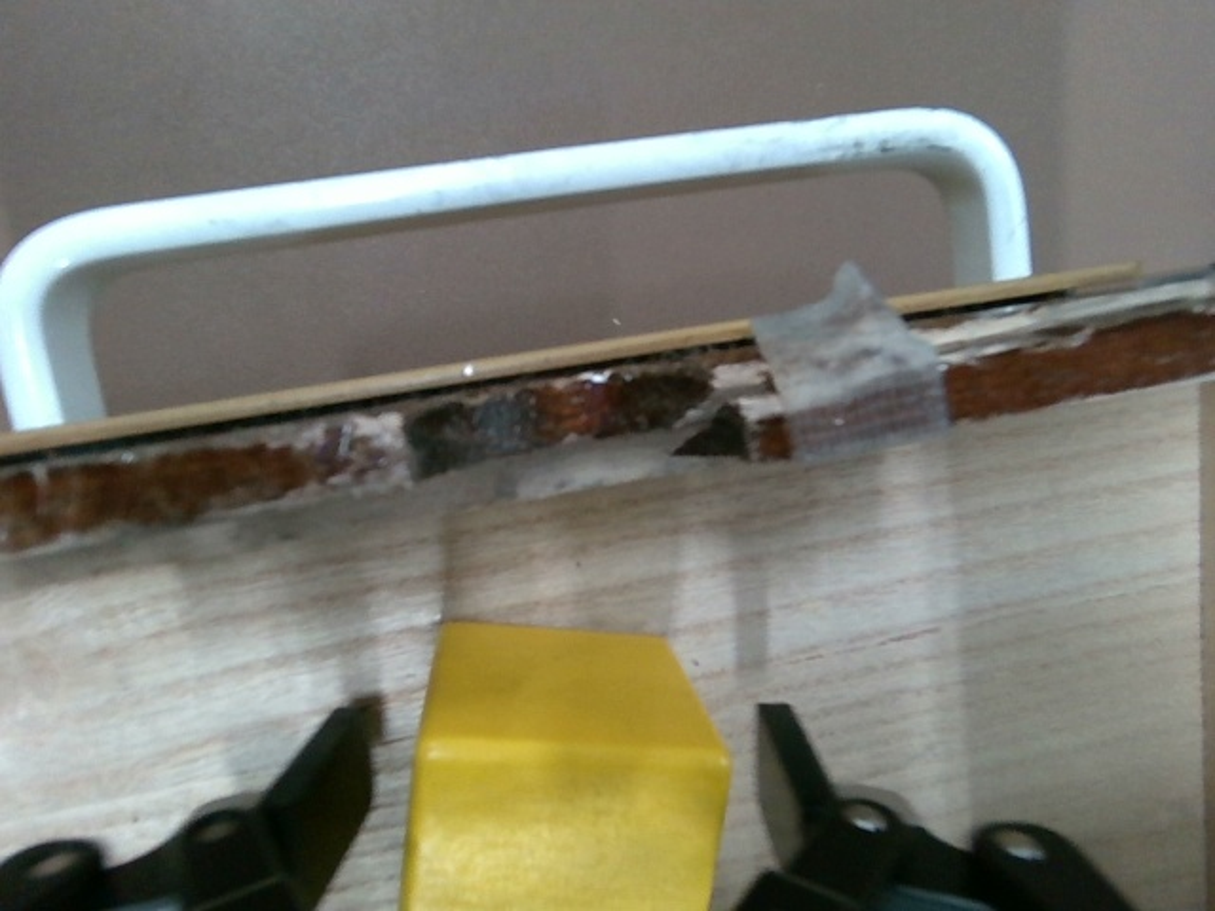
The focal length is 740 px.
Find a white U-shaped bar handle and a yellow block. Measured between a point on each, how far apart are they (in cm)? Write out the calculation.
White U-shaped bar handle: at (52, 279), depth ≈ 10.6 cm
Yellow block: at (572, 763), depth ≈ 11.2 cm
Offset in the image plane ≈ 10.5 cm
Depth offset = 11.2 − 10.6 = 0.6 cm
Straight-line distance = √(offset in the image plane² + depth offset²) = √(10.5² + 0.6²) = 10.5 cm
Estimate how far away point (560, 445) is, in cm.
9.6
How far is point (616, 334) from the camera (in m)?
0.26
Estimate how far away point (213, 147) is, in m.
0.22
